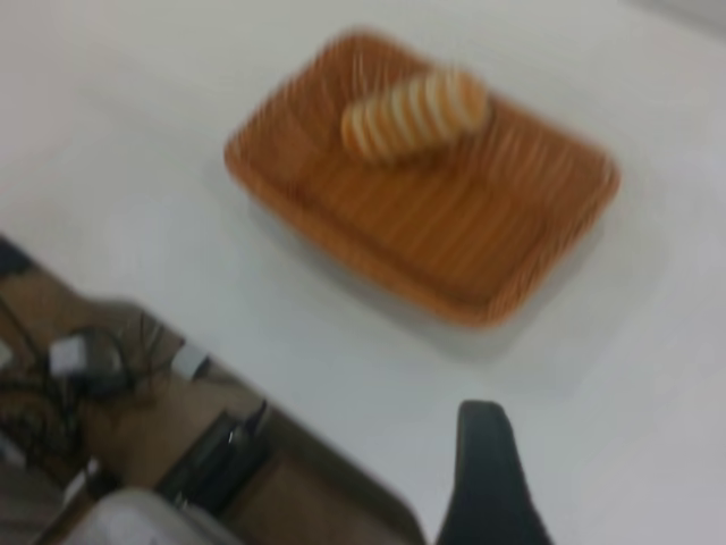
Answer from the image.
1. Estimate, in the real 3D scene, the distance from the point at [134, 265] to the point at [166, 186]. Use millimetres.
88 millimetres.
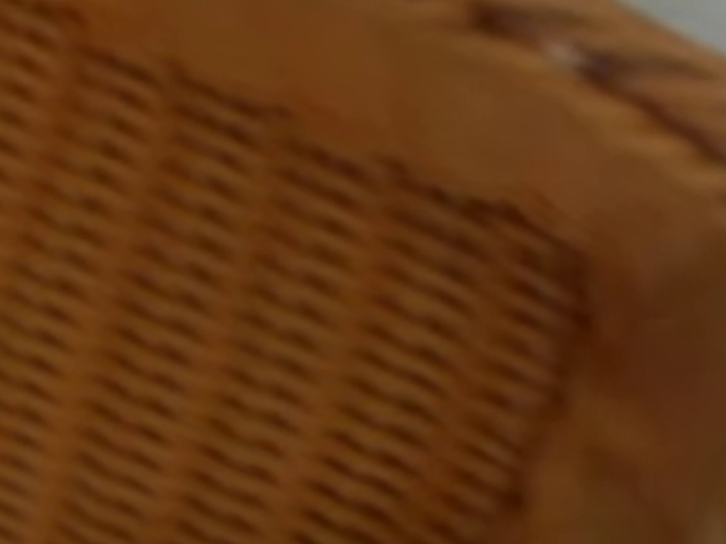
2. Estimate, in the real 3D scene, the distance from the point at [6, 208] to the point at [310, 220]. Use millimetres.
62 millimetres.
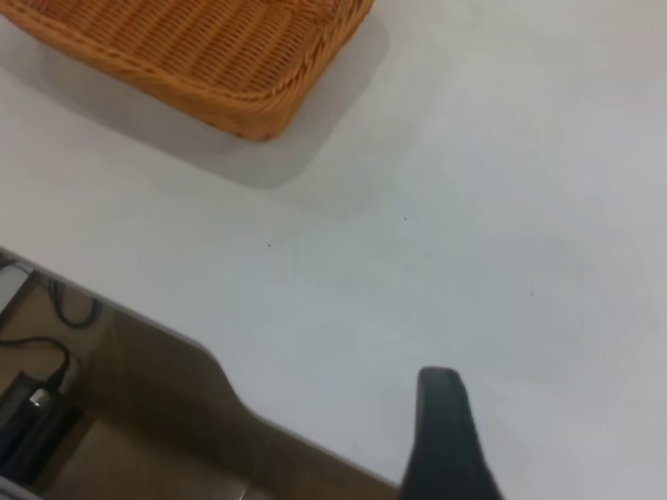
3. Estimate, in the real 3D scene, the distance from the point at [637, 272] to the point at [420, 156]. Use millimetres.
177 millimetres.
